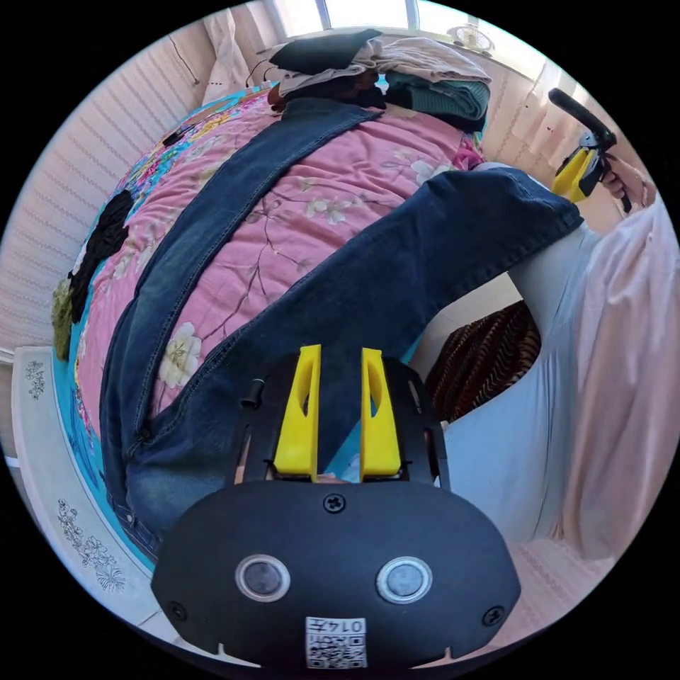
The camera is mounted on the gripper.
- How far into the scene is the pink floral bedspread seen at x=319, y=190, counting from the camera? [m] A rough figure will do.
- 0.28m
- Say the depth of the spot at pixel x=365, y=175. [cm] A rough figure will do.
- 28cm
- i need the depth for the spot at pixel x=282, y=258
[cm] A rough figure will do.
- 27cm
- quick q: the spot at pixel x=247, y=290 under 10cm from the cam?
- No
